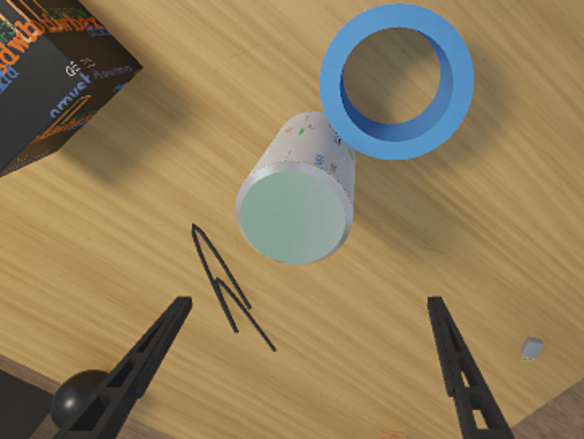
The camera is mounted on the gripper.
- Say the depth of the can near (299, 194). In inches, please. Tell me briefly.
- Looks like 8.5 inches.
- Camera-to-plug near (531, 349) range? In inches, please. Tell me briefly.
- About 15.2 inches from the camera.
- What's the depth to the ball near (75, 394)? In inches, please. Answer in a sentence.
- Its depth is about 17.7 inches.
